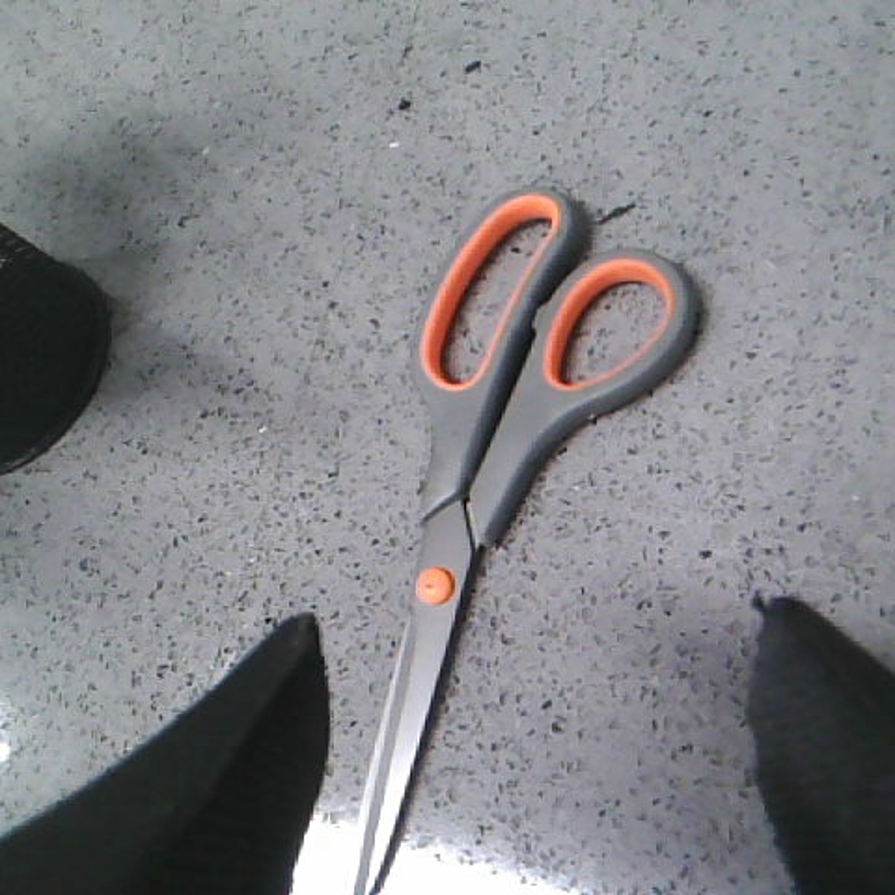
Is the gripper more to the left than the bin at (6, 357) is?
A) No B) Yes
A
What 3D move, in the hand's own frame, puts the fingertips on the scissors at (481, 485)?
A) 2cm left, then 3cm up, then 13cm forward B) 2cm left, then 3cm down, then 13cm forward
B
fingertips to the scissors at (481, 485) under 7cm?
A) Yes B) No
B
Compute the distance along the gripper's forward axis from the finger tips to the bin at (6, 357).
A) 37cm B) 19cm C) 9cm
B
